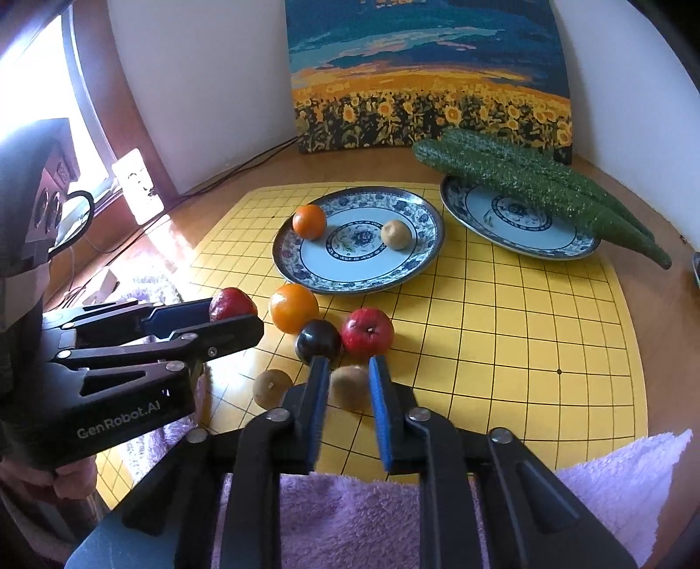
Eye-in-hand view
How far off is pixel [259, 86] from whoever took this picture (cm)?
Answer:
40.0 cm
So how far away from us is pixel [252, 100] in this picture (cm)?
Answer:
41.6 cm
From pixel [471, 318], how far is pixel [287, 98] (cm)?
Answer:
53.9 cm
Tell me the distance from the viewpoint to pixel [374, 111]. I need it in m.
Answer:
0.368 m
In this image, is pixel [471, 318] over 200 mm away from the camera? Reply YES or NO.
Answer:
NO
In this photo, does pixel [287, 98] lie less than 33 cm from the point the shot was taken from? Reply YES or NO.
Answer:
NO
